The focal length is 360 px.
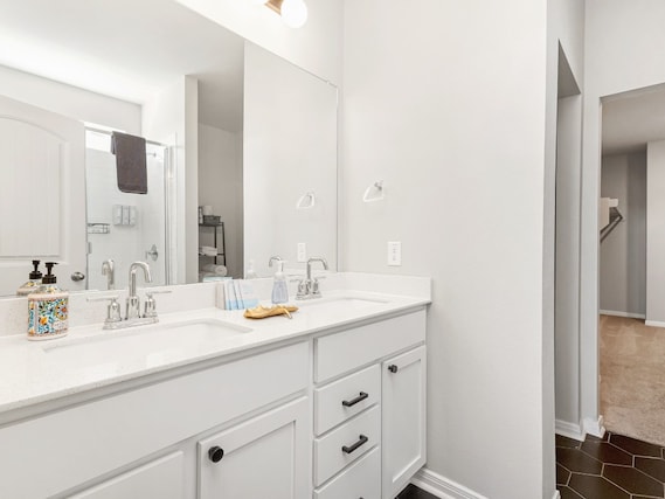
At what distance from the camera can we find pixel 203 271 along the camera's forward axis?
1.45 m

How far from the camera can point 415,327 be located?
61.5 inches

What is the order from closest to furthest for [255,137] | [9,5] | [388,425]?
1. [9,5]
2. [388,425]
3. [255,137]

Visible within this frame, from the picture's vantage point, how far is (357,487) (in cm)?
126

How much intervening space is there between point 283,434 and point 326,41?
191 cm

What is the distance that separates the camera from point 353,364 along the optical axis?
125 cm

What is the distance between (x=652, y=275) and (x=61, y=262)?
625 centimetres

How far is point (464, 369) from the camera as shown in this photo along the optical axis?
154 cm

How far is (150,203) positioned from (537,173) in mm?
1455

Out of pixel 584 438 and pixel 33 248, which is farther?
pixel 584 438

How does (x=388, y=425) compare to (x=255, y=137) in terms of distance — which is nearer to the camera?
(x=388, y=425)

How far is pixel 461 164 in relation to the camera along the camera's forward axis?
5.10 ft

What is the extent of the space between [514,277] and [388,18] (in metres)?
1.45

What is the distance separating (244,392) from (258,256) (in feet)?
2.69

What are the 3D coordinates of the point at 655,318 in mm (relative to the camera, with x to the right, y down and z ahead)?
(4362, 930, 4654)

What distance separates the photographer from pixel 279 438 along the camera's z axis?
3.30 ft

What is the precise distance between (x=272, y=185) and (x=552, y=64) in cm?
130

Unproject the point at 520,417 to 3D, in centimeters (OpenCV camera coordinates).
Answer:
(74, 66, 138)

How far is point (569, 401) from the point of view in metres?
2.06

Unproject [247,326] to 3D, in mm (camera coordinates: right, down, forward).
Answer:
(-270, 245, 1145)

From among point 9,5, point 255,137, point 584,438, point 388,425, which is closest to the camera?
point 9,5

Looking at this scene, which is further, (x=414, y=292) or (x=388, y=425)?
(x=414, y=292)

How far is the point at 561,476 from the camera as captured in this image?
1.70m
